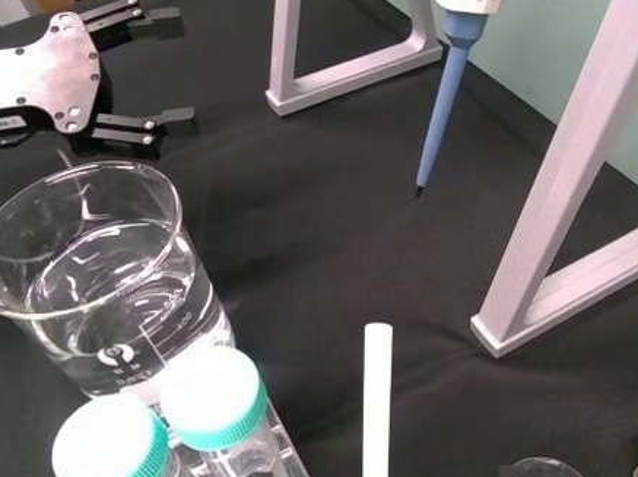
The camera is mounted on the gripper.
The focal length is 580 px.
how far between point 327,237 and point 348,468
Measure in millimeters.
Just about 164 mm.
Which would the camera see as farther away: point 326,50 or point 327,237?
point 326,50
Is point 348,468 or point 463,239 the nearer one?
That's point 348,468.
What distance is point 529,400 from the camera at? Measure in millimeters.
Maybe 297 mm.
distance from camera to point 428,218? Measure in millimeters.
I'd say 398 mm.
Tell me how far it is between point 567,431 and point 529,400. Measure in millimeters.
Roughly 24 mm in a straight line.
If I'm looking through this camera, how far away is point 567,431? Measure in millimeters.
Point 567,431 sits about 283 mm away.
